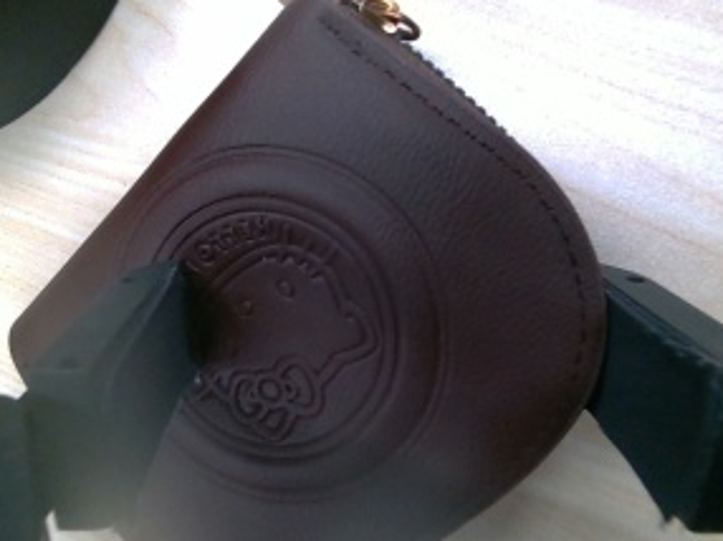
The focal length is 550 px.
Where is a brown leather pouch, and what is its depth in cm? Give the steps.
Pixel: (372, 231)
Endpoints: (139, 182), (501, 493)
Size in pixels = √((501 − 139)² + (493 − 182)²) = 477 px
Real size ≈ 8.4 cm
Distance from the camera = focal length × real size / size in pixels = 550 × 8.4 / 477 = 9.7 cm
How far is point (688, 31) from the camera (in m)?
0.098
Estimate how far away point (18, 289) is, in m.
0.144
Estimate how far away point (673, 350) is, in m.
0.066
